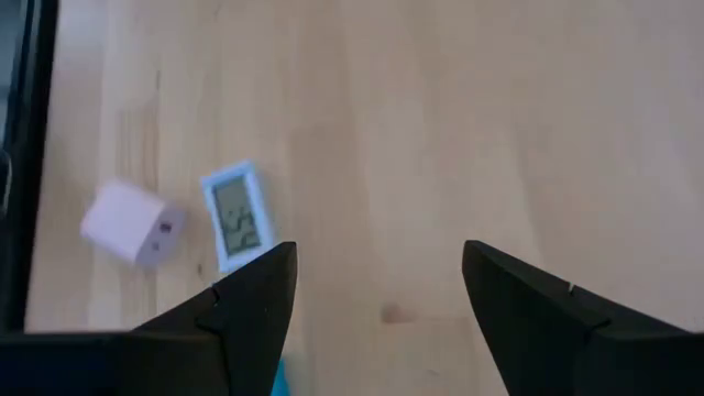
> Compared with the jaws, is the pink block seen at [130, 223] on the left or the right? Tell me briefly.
Left.
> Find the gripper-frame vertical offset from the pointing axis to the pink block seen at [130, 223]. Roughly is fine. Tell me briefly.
It's 3 centimeters down in the gripper's frame.
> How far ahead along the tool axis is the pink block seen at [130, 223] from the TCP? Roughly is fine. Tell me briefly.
10 centimeters in the pointing direction.
